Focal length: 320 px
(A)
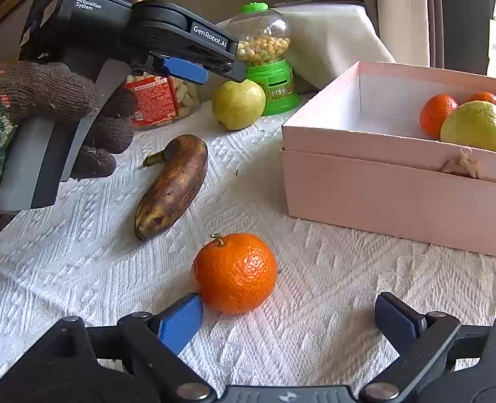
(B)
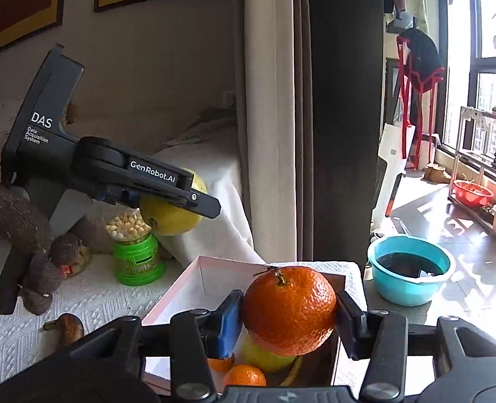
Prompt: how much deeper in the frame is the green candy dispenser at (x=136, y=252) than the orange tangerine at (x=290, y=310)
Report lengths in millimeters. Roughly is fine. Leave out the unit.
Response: 360

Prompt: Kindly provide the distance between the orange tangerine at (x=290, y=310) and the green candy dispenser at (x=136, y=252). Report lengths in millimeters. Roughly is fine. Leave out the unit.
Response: 407

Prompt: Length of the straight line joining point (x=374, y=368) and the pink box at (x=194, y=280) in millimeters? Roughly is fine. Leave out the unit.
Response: 368

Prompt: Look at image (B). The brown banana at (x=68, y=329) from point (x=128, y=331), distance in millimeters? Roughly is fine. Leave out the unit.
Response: 336

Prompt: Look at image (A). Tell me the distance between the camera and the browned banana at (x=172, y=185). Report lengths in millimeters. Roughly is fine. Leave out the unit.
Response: 239

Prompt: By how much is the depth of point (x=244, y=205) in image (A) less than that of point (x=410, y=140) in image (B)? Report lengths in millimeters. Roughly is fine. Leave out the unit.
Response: 1090

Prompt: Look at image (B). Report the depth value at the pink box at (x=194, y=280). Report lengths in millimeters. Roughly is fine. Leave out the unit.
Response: 409

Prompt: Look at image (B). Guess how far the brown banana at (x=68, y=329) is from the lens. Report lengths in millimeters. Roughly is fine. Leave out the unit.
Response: 331

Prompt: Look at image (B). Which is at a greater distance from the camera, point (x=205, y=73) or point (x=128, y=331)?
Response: point (x=205, y=73)

